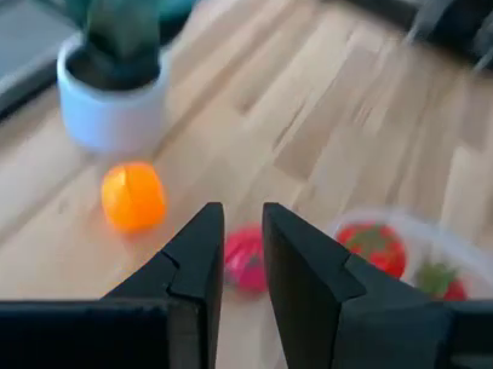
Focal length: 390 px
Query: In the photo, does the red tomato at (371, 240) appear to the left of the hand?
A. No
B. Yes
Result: A
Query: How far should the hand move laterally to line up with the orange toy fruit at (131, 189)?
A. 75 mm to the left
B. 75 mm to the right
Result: A
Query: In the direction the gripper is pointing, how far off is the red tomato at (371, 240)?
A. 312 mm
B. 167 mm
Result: B
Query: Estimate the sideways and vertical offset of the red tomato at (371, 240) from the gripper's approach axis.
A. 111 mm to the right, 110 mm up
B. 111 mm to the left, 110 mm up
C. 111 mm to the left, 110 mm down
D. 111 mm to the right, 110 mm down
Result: D
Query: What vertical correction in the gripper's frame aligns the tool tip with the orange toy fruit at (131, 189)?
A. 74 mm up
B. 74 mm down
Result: B
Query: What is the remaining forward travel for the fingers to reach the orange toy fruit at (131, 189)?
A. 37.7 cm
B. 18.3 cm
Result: B
